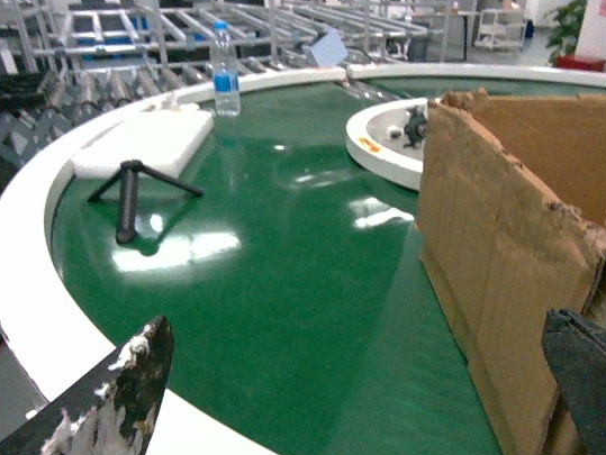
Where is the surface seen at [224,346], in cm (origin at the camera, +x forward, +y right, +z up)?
(42.8, -7.3, -11.2)

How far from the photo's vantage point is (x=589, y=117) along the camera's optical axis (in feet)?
1.494

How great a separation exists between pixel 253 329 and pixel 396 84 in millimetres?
1211

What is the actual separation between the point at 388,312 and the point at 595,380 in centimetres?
38.3

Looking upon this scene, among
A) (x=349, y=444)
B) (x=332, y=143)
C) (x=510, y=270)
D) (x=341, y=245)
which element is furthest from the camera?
(x=332, y=143)

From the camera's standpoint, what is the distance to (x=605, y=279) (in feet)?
0.615

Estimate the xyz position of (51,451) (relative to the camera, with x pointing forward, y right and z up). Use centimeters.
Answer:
(6.5, -3.5, -3.1)

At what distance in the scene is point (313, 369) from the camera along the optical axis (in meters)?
0.399

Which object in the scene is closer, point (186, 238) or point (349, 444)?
point (349, 444)

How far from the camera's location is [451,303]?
426 millimetres

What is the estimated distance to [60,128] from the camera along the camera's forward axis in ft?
4.315

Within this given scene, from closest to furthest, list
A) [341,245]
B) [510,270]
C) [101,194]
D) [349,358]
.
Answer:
[510,270] → [349,358] → [341,245] → [101,194]

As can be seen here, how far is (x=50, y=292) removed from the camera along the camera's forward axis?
1.446 feet

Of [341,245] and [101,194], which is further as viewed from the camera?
[101,194]

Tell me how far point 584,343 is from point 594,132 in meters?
0.467

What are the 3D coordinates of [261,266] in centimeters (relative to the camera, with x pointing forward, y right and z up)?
(54.6, -4.9, -4.7)

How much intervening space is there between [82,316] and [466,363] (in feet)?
1.117

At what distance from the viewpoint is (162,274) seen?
0.539m

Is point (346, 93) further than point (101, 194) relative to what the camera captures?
Yes

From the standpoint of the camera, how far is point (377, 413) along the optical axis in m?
0.355

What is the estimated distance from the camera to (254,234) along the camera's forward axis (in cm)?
61.5

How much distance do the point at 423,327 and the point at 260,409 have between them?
17.6 cm

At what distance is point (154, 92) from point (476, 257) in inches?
56.27
